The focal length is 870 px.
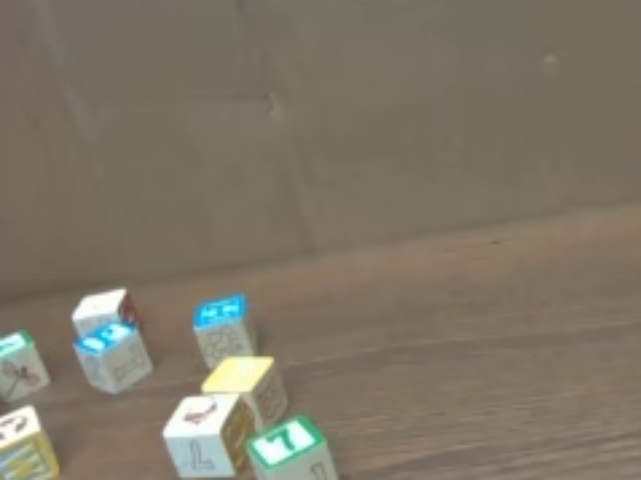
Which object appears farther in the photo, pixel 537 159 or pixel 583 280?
pixel 537 159

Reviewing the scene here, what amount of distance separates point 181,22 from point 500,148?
23.4 centimetres

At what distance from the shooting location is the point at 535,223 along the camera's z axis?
1.993 ft

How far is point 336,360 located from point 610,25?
0.917 ft

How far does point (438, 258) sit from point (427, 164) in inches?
2.72

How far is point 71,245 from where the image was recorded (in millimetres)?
705

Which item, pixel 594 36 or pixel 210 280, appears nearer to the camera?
pixel 594 36

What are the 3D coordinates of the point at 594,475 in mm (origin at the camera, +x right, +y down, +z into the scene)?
(118, 102, 361)

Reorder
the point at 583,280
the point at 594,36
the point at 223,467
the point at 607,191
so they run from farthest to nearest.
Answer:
the point at 607,191, the point at 594,36, the point at 583,280, the point at 223,467

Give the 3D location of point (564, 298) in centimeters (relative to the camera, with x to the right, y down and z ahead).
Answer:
(14.5, 3.5, 50.2)

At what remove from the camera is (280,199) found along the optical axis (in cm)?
65.2

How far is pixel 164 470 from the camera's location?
45.4 cm

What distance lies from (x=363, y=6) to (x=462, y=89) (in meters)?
0.09

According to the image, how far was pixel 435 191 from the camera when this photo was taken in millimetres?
624

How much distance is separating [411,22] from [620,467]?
0.33m

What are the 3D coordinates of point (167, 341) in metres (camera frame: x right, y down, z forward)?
(-0.099, 0.068, 0.593)

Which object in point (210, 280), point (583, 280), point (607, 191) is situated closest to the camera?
point (583, 280)

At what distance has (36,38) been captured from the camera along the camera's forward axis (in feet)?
2.09

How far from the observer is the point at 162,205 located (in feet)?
2.21

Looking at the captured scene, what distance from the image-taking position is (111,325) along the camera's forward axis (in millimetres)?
553

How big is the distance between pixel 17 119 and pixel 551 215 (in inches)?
15.51

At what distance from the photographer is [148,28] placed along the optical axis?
0.62 m

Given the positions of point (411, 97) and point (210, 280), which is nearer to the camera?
point (411, 97)
